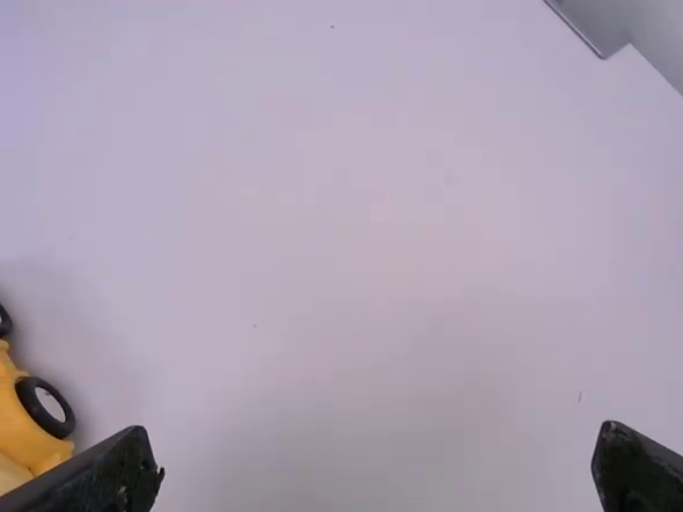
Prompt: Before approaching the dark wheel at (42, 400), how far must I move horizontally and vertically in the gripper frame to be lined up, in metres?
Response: 0.124 m left / 0.039 m down

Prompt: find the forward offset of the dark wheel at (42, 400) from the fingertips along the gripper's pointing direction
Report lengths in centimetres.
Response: Roughly 6.1 cm

